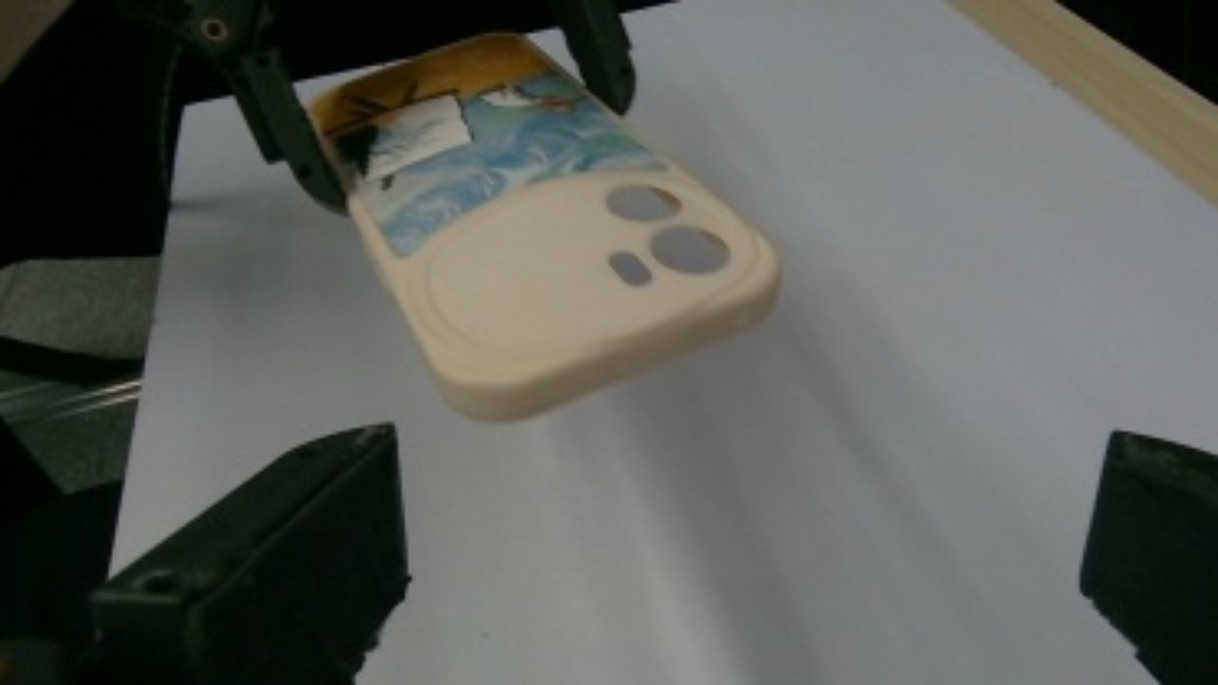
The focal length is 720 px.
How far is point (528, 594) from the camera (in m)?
0.252
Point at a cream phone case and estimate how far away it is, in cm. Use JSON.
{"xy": [571, 265], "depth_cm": 16.0}
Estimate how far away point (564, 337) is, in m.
0.147
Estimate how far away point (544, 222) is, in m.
0.169
